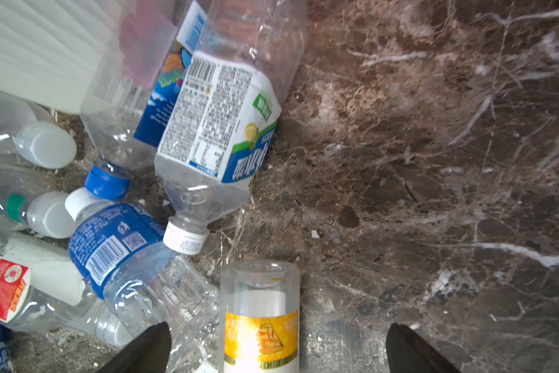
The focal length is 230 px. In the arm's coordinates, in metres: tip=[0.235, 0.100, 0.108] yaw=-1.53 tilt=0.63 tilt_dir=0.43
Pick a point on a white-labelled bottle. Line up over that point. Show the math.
White-labelled bottle: at (9, 135)
Spot straight below the gripper: (297, 298)
Error right in the image ≈ -0.266 m
Error up in the image ≈ 0.128 m
Image right, in the arm's axes = (cos(yaw), sin(yaw)) = (cos(-1.53), sin(-1.53)) = (0.041, -0.999)
Image up, in the arm's axes = (-sin(yaw), cos(yaw)) = (0.999, 0.041)
Move = error right × image right + error up × image up = -0.266 × (0.041, -0.999) + 0.128 × (0.999, 0.041) = (0.117, 0.271) m
Goal = tip + move = (0.235, 0.100) + (0.117, 0.271) = (0.352, 0.371) m
Length of the move = √(0.117² + 0.271²) = 0.295 m
Lined up to begin with (within 0.02 m)? 0.295 ≥ 0.02, so no
